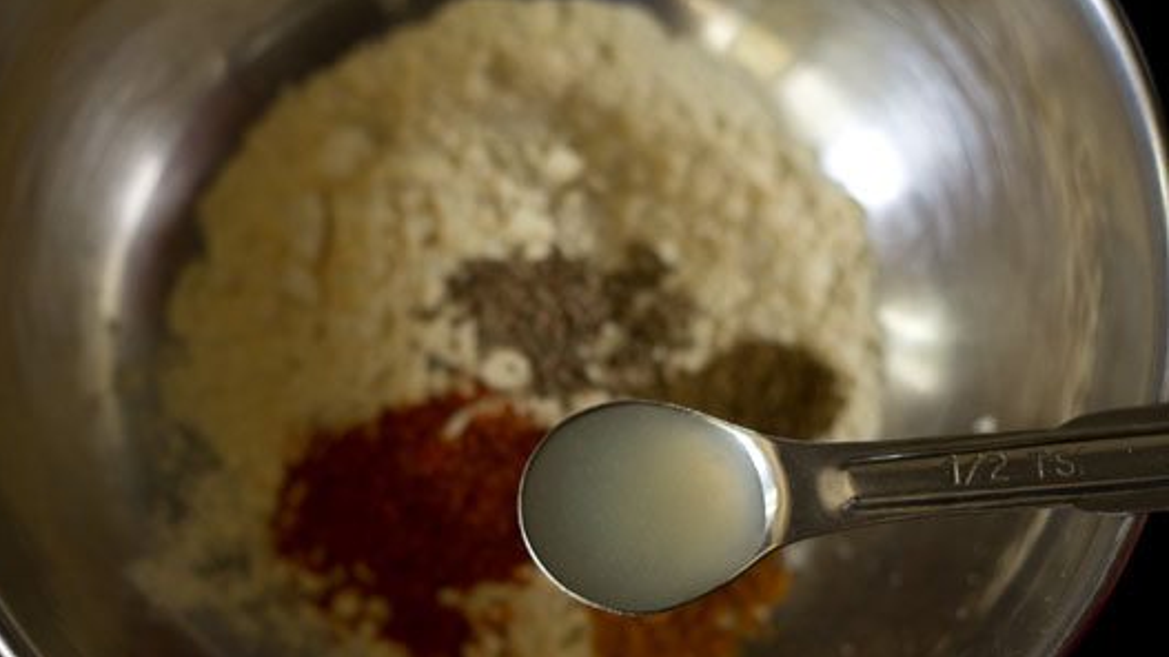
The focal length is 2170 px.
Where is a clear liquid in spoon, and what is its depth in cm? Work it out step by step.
Pixel: (644, 504)
Edge pixels: (520, 509), (775, 500)
Apparent size = √((775 - 520)² + (509 - 500)²) = 255 px
Physical size ≈ 2.7 cm
Distance = focal length × physical size / apparent size = 2170 × 2.7 / 255 = 23.0 cm
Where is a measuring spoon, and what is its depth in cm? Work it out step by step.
Pixel: (788, 491)
Edge pixels: (522, 518), (1165, 456)
Apparent size = √((1165 - 522)² + (518 - 456)²) = 646 px
Physical size ≈ 6.9 cm
Distance = focal length × physical size / apparent size = 2170 × 6.9 / 646 = 23.2 cm
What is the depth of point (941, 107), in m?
0.262
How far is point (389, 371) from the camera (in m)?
0.262
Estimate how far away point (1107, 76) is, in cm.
23.5
